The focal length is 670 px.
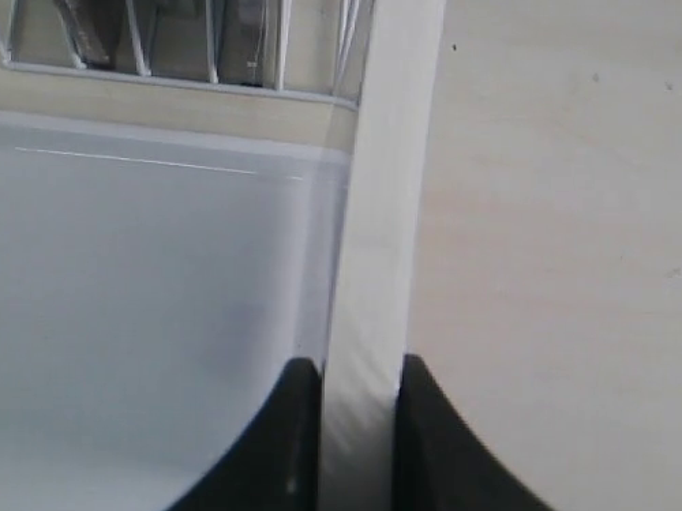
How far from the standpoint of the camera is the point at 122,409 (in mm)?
311

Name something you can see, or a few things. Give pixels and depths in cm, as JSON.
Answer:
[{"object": "white tray", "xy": [113, 310], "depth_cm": 31.5}, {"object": "rack", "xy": [182, 66], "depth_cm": 33.0}]

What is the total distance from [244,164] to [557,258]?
0.16m

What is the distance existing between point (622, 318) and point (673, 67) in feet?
0.45

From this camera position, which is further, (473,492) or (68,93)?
(68,93)

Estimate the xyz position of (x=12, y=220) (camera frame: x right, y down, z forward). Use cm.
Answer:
(-15.1, -1.7, 31.6)

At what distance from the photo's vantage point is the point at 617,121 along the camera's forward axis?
0.34m

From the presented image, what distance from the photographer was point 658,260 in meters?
0.34

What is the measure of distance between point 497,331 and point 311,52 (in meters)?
0.17

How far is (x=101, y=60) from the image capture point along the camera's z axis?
1.045ft

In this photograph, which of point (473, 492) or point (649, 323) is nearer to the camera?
point (473, 492)

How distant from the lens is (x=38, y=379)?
0.31m

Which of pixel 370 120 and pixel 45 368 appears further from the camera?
pixel 45 368

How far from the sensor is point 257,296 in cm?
32.0

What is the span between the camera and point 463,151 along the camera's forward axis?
0.34 m

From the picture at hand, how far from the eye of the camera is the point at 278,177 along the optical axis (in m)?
0.33

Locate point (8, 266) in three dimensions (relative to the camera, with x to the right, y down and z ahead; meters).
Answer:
(-0.152, 0.005, 0.314)

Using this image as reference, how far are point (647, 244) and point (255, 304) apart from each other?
19.7cm
